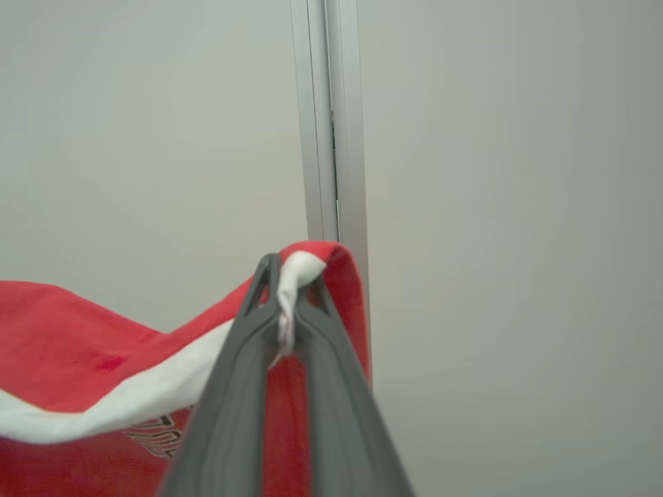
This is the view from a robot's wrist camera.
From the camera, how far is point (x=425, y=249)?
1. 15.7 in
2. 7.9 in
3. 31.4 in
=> 1
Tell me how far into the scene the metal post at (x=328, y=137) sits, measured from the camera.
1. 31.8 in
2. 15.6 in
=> 2
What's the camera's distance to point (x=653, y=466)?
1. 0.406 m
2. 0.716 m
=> 1
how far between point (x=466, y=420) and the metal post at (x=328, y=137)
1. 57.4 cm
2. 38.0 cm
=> 2
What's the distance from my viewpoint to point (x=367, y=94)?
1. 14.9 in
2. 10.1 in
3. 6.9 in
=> 1
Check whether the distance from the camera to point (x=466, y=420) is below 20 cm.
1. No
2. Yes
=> 1
